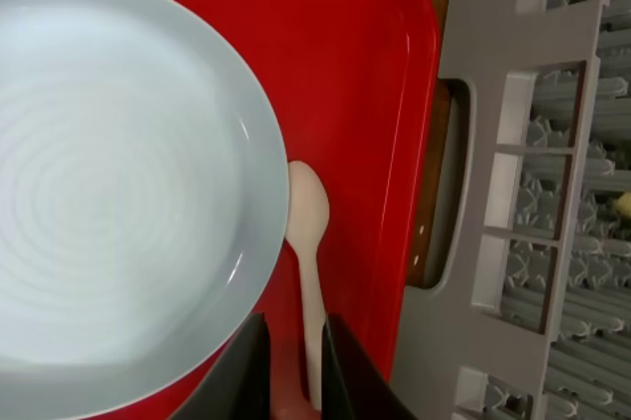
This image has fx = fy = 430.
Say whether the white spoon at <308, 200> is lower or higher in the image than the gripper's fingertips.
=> higher
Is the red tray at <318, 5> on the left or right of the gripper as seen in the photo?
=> right
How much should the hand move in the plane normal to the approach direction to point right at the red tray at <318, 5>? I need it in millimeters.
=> 11 to the right; 54 up
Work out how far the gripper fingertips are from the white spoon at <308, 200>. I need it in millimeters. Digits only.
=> 153
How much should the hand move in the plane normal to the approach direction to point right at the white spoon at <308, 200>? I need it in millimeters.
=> 6 to the right; 45 down
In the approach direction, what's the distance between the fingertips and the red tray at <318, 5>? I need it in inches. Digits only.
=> 7.9
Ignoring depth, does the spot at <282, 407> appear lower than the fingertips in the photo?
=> yes
